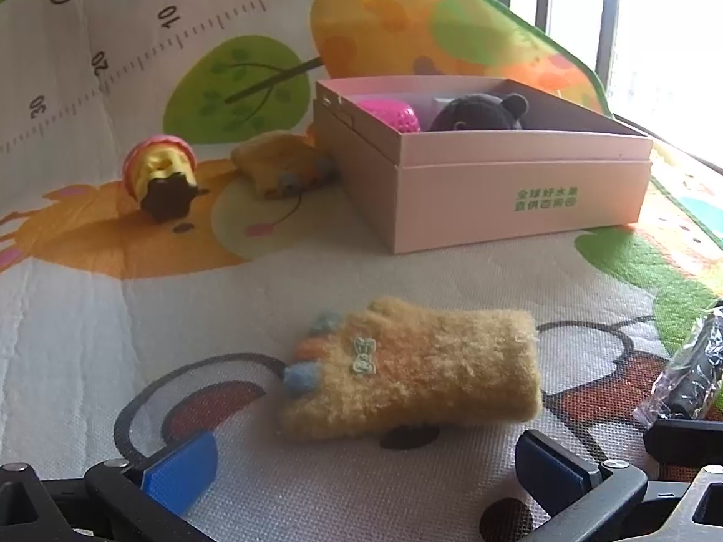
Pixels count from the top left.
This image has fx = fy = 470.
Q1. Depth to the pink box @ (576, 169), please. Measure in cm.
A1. 25.7 cm.

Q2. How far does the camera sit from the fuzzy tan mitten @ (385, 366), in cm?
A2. 16.7 cm.

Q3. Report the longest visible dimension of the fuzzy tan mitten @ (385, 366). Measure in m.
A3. 0.088 m.

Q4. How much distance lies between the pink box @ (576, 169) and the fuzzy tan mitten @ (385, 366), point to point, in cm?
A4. 18.7 cm.

